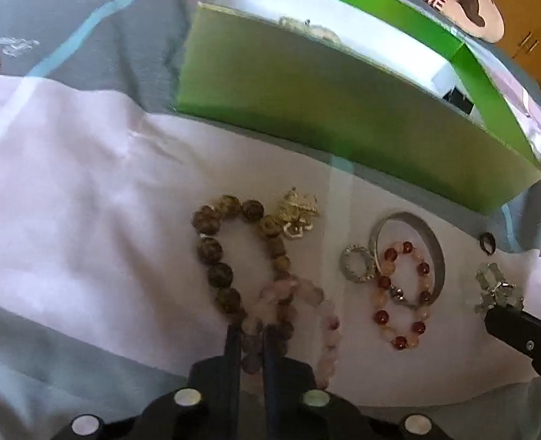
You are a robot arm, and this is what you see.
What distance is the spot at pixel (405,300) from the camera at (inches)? 6.8 in
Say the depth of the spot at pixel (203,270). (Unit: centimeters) 14.0 cm
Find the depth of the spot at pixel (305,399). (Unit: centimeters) 7.5 cm
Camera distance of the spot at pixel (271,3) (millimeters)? 289 mm
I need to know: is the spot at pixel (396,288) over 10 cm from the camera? Yes
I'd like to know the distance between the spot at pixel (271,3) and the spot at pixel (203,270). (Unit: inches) 11.4 in
